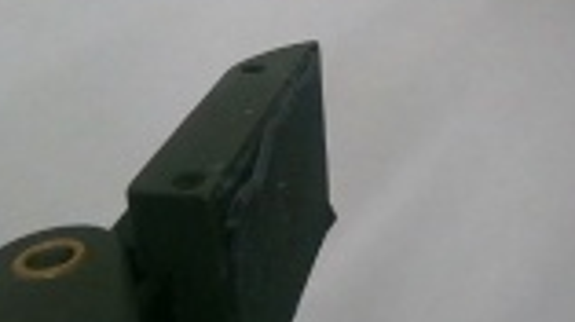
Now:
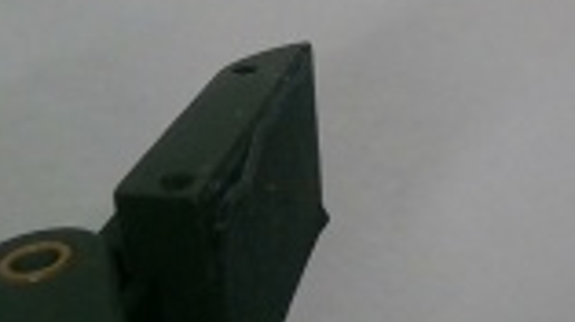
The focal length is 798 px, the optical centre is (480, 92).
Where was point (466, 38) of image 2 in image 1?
[355, 224]
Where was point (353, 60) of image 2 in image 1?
hidden
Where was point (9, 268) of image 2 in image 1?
on the gripper
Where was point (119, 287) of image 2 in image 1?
on the gripper
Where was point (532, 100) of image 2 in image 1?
[436, 282]
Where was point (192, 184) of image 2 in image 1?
on the gripper
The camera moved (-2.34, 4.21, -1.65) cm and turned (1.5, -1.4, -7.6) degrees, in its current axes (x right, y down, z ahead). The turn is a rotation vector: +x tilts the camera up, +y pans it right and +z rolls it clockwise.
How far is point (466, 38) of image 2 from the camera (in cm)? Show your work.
In image 1: (355, 224)
Lens distortion: small
Without the rotation = (355, 224) rotated by (-1.5, 1.4, 7.6) degrees = (357, 229)
Disparity in y = 229 - 38 = 191 px
Pixels from centre = 229 - 92 = 137 px
Depth = (focal length * move down - pixels from centre * move ahead) / disparity = (798 * 4.21 - 137 * (-1.65)) / 191 = (3359.58 - (-226.05)) / 191 = 3585.63 / 191 = 18.8 cm
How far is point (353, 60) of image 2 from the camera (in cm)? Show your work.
In image 1: hidden, so can't triangulate
Depth: about 17.4 cm
